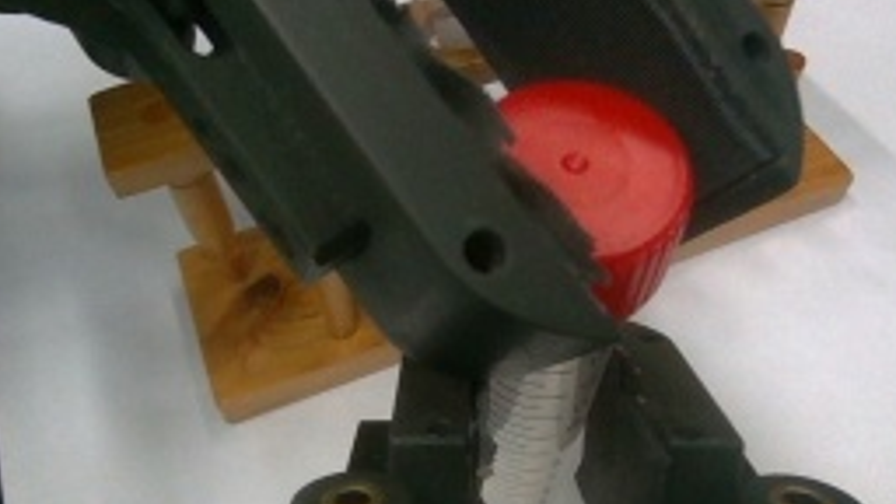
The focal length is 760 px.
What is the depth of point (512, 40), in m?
0.08
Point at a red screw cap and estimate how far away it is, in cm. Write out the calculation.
Location: (600, 145)
Endpoints: (557, 82), (667, 265)
Apparent span = √((667 − 557)² + (265 − 82)²) = 214 px
True span ≈ 2.0 cm
Depth = focal length × true span ÷ apparent span = 760 × 2.0 ÷ 214 = 7.1 cm
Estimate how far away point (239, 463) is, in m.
0.24
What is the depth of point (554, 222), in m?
0.06
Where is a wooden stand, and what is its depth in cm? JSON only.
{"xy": [292, 337], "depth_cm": 24.7}
